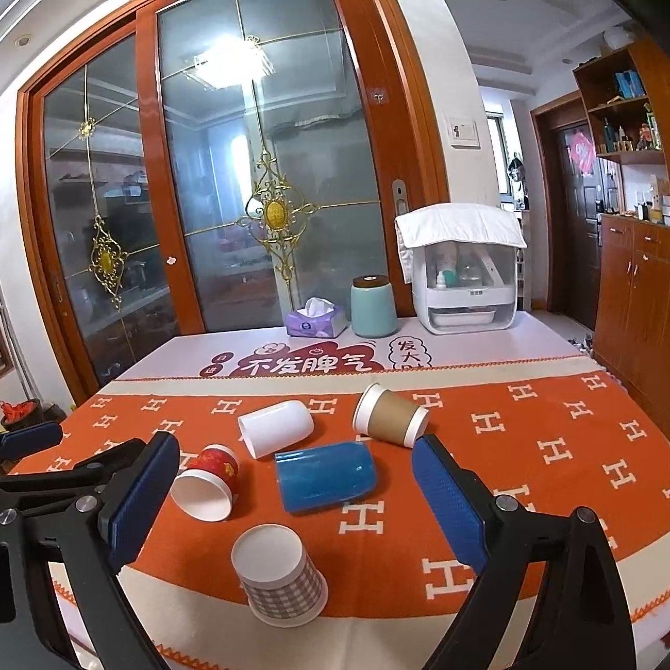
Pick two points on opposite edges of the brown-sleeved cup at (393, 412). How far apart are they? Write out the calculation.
Actual size ≈ 6.4 cm
Opposite edges: (380, 440), (401, 396)
Apparent size = sqrt((401 - 380)^2 + (440 - 396)^2) = 49 px
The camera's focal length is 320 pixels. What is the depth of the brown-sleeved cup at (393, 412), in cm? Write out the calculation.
Depth = focal length * actual size / apparent size = 320 * 6.4 / 49 = 41.8 cm
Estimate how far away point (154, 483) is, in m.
0.089
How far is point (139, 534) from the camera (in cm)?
7.4
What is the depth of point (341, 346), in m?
0.745
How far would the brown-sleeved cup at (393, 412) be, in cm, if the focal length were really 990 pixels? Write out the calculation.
Depth = focal length * actual size / apparent size = 990 * 6.4 / 49 = 129.3 cm
